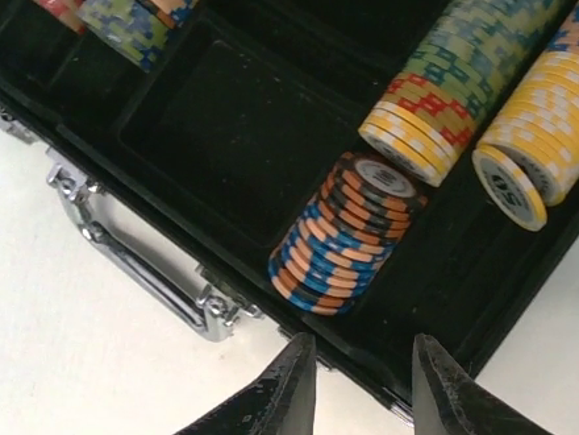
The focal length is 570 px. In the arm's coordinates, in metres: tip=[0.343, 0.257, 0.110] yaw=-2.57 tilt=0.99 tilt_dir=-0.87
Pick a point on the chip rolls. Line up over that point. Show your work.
Chip rolls: at (578, 82)
Spot straight below the gripper: (413, 337)
Error right in the image: about 0.067 m
Error up in the image: about 0.093 m
Image right, in the arm's axes = (cos(yaw), sin(yaw)) = (cos(-2.57), sin(-2.57)) = (-0.841, -0.541)
Image up, in the arm's axes = (-sin(yaw), cos(yaw)) = (0.541, -0.841)
Move = error right * image right + error up * image up = 0.067 * (-0.841, -0.541) + 0.093 * (0.541, -0.841) = (-0.006, -0.114) m
New position = tip + move = (0.343, 0.257) + (-0.006, -0.114) = (0.337, 0.143) m
Distance to move = sqrt((-0.006)^2 + (-0.114)^2) = 0.114 m
Lined up already (within 0.02 m)? 0.114 >= 0.02, so no
